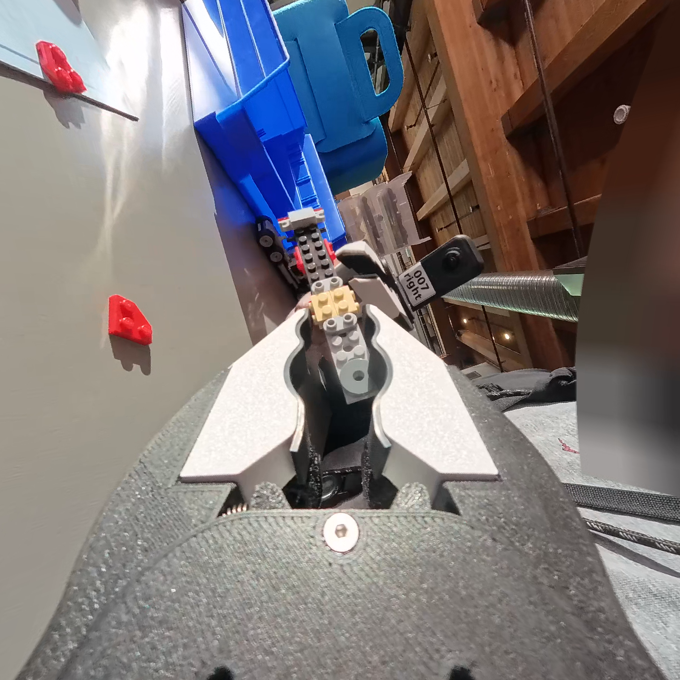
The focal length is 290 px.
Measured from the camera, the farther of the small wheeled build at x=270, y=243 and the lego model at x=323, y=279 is the small wheeled build.
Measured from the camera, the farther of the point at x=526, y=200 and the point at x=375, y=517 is the point at x=526, y=200.
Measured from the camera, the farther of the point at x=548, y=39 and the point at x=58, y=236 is the point at x=548, y=39.
